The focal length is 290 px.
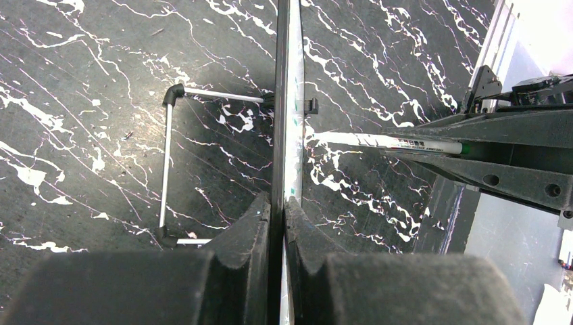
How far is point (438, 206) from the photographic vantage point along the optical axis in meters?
0.478

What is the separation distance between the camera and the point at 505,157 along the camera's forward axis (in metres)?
0.213

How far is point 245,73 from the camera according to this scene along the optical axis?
1.087 feet

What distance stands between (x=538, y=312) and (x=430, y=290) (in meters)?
0.846

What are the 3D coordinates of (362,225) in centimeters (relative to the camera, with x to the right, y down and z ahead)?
(11.1, 8.2, 40.0)

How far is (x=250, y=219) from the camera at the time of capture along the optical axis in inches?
4.05

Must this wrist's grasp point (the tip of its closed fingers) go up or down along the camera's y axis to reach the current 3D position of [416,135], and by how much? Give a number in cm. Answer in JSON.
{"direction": "up", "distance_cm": 4.1}

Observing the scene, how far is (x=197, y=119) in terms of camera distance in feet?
0.996

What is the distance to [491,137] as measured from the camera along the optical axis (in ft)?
0.654

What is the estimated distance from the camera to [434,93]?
0.488m

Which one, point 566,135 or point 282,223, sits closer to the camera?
point 282,223

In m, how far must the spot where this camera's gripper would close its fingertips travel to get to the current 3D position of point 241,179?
0.178

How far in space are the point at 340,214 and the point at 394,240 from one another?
0.362 ft

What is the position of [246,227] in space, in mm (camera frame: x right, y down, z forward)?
(-11, 20, 96)

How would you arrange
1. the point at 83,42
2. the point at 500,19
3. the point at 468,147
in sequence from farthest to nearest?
the point at 500,19 → the point at 83,42 → the point at 468,147

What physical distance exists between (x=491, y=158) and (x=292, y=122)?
0.172m

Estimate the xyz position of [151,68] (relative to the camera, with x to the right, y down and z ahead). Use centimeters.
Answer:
(-12.7, -9.6, 28.5)

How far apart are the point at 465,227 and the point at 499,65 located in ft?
1.141

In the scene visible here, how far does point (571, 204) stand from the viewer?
16.8 centimetres

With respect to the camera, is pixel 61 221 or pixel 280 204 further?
pixel 61 221

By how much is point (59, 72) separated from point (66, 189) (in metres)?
0.102

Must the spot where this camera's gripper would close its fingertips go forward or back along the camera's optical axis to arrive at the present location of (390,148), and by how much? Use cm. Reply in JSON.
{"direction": "forward", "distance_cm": 8.9}

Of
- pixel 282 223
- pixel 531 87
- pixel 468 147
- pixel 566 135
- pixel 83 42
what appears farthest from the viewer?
pixel 531 87

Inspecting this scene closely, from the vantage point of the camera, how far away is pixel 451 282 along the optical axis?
31 mm

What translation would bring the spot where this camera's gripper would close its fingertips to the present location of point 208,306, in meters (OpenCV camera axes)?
(-0.006, -0.002, -0.117)

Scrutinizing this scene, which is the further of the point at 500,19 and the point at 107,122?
the point at 500,19
